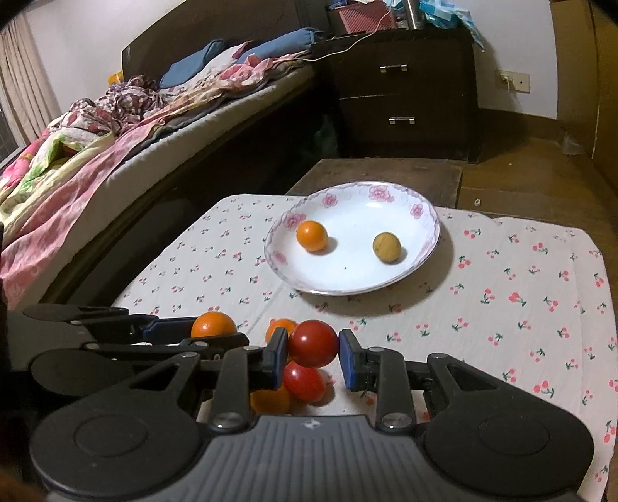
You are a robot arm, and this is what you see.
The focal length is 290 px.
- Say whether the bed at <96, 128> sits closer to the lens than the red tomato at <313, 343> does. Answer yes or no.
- no
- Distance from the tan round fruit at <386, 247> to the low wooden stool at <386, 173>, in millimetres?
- 232 millimetres
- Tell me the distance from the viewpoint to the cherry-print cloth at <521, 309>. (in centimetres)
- 20.4 centimetres
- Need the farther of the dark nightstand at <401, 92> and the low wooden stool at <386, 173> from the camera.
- the dark nightstand
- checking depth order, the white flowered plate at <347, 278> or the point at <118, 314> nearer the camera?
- the point at <118, 314>
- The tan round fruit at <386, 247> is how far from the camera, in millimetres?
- 270 millimetres
